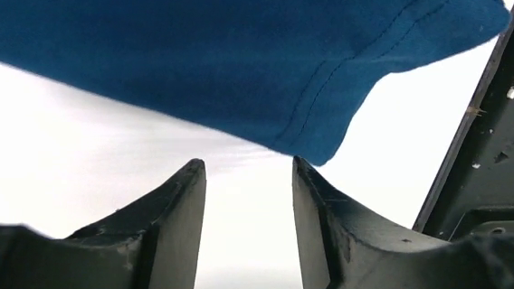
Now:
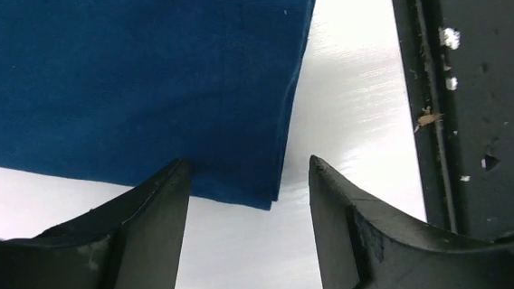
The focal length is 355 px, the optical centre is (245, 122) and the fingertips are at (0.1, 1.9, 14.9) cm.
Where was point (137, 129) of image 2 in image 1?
[217, 68]
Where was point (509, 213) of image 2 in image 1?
[491, 195]
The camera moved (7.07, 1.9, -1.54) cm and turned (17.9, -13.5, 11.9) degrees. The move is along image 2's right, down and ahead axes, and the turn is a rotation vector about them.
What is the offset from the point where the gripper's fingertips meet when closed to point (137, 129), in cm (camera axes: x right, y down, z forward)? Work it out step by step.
In image 1: (217, 68)
Lens distortion: small
Without the rotation = (217, 68) rotated by (-17.9, 13.5, -11.9) degrees = (302, 178)
Parallax in x = 302 − 137 = 165 px
Pixels from centre = 302 − 245 = 57 px
Depth = (focal length × move right − pixels from centre × move ahead) / parallax = (355 × 7.07 − 57 × (-1.54)) / 165 = (2509.85 − (-87.78)) / 165 = 2597.63 / 165 = 15.7 cm
Right of the camera = (x − centre x) × depth / focal length = (137 − 245) × 15.7 / 355 = -4.8 cm
Down from the camera = (y − centre y) × depth / focal length = (129 − 122) × 15.7 / 355 = 0.3 cm
From the fingertips = (right, down, depth) − fingertips = (-4.8, 0.3, 15.7) − (0.1, 1.9, 14.9) = (-4.9, -1.6, 0.8) cm
Would the fingertips close on that exact spot? no
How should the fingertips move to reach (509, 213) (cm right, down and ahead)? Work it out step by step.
In image 1: (491, 195)
Lens distortion: small
Without the rotation = (491, 195) rotated by (-17.9, 13.5, -11.9) degrees = (714, 272)
Parallax in x = 714 − 509 = 205 px
Pixels from centre = 714 − 245 = 469 px
Depth = (focal length × move right − pixels from centre × move ahead) / parallax = (355 × 7.07 − 469 × (-1.54)) / 205 = (2509.85 − (-722.26)) / 205 = 3232.11 / 205 = 15.8 cm
Right of the camera ≈ 12.0 cm
Down from the camera ≈ 4.1 cm
From the fingertips = (right, down, depth) − fingertips = (12.0, 4.1, 15.8) − (0.1, 1.9, 14.9) = (11.9, 2.2, 0.9) cm
Would the fingertips close on that exact spot? no
